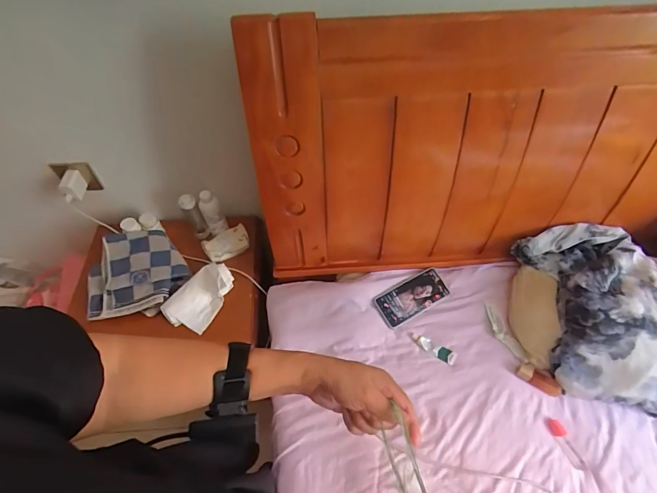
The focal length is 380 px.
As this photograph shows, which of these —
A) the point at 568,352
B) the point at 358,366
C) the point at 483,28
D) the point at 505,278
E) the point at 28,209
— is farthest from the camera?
the point at 28,209

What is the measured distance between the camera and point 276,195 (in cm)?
70.2

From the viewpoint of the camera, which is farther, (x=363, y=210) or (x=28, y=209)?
(x=28, y=209)

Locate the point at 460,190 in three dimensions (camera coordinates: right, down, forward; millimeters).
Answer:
(270, -116, 774)

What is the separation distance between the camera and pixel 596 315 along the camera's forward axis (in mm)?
710

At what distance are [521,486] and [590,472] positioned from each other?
13.1 cm

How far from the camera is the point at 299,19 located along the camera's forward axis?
509 mm

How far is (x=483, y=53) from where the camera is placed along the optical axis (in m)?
0.575

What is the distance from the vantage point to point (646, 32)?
1.881ft

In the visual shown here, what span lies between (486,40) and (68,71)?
2.775 ft

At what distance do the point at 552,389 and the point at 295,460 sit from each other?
0.512 meters

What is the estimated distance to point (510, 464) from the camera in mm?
664

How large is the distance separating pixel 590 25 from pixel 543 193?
30.8 cm

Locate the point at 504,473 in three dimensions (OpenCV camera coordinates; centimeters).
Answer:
(30.6, 39.5, 65.8)

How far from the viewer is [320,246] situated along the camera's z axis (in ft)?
2.669

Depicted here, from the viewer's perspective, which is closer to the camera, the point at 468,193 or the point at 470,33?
the point at 470,33

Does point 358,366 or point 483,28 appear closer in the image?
point 358,366

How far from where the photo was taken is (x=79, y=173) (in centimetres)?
87.2

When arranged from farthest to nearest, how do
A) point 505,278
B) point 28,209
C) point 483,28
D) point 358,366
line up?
point 28,209
point 505,278
point 483,28
point 358,366

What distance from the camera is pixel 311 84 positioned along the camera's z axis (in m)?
0.653

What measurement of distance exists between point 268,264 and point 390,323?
39.9 cm

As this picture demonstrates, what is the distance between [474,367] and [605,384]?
0.755 feet

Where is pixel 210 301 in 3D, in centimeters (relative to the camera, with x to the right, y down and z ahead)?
(-27.0, 12.4, 86.3)
